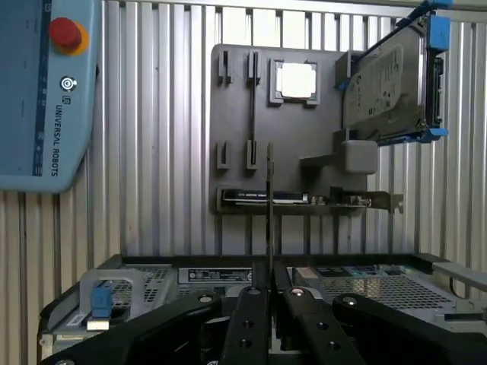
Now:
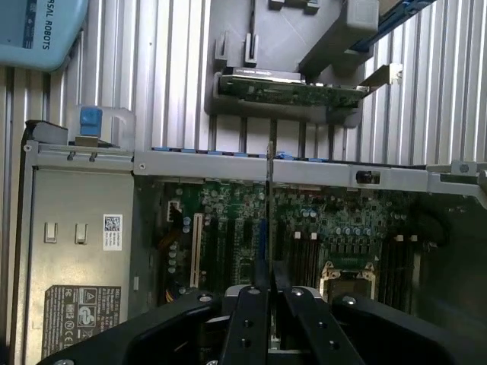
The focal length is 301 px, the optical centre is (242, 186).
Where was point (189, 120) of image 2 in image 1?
[195, 220]
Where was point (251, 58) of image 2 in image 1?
[253, 164]
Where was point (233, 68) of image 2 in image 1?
[236, 191]
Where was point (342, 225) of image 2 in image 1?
hidden
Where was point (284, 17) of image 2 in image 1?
[283, 112]
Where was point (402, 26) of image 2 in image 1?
hidden
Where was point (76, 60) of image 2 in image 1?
[83, 173]
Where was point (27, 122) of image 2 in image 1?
[42, 311]
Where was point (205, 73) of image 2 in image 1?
[208, 174]
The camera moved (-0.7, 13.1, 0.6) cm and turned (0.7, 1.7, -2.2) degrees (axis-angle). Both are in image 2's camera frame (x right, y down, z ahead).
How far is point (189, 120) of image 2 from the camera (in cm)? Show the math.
Same point in image 1: (195, 220)
Lens distortion: small
With the camera's turn undone = (195, 220) rotated by (-0.7, -1.7, 2.2) degrees = (184, 222)
Shift in y = 222 - 120 = 102 px
Pixels from centre = 222 - 186 = 36 px
Depth = (focal length * move down - pixels from centre * move ahead) / shift = (301 * 13.1 - 36 * 0.6) / 102 = (3943.1 - 21.6) / 102 = 3921.5 / 102 = 38.4 cm
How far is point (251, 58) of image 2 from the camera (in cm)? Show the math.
Same point in image 1: (253, 164)
Lens distortion: small
With the camera's turn undone = (253, 164) rotated by (-0.7, -1.7, 2.2) degrees = (245, 168)
Shift in y = 168 - 58 = 110 px
Pixels from centre = 168 - 186 = -18 px
Depth = (focal length * move down - pixels from centre * move ahead) / shift = (301 * 13.1 - (-18) * 0.6) / 110 = (3943.1 - (-10.8)) / 110 = 3953.9 / 110 = 35.9 cm
